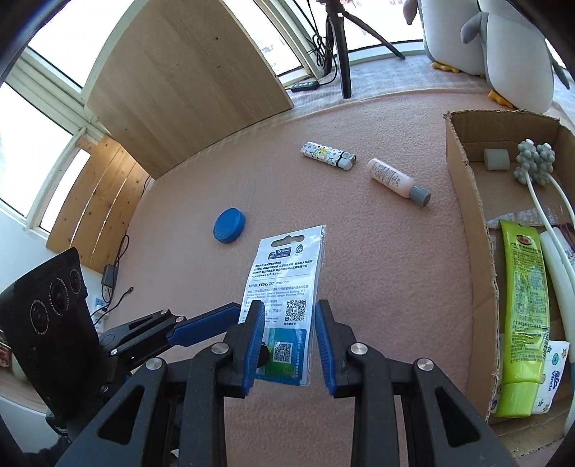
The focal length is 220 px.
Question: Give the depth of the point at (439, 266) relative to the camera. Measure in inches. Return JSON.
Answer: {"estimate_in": 6.1}

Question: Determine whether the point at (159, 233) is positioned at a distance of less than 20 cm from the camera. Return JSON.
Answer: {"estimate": false}

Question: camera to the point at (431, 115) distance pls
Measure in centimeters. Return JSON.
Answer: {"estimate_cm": 20.6}

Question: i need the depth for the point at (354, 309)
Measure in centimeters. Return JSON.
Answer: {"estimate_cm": 18.1}

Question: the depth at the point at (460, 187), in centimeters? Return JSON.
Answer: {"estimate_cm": 14.0}

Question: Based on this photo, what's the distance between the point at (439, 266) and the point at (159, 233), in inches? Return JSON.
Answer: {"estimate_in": 20.3}

